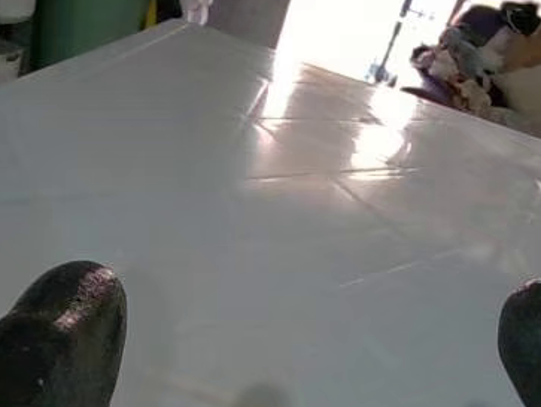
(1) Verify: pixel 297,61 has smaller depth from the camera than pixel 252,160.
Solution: No
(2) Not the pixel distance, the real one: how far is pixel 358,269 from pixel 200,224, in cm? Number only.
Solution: 9.4
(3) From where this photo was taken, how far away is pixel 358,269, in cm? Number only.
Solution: 35.0
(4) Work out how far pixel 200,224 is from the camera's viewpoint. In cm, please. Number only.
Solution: 34.4
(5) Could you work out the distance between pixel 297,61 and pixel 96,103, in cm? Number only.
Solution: 41.0
